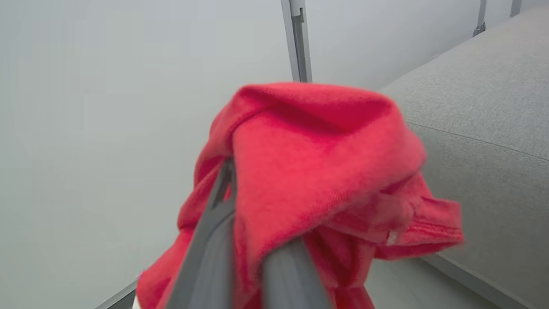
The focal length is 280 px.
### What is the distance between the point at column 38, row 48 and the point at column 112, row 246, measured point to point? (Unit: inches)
approximately 15.3 in

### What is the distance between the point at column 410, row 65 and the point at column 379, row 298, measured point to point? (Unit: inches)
approximately 33.3 in

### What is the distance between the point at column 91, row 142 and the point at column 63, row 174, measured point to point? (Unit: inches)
approximately 2.8 in

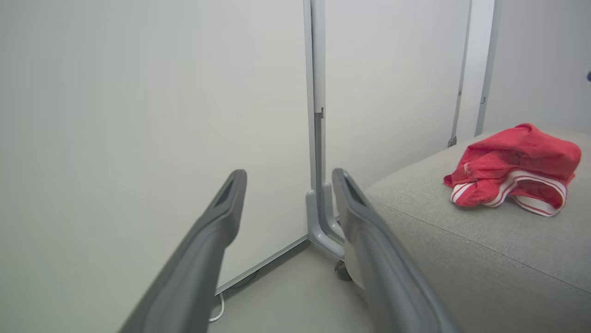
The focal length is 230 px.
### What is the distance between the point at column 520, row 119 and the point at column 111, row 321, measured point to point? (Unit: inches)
approximately 65.8 in

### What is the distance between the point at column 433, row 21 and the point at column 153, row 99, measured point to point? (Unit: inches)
approximately 44.3 in

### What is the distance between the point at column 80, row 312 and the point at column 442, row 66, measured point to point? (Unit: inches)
approximately 60.2 in

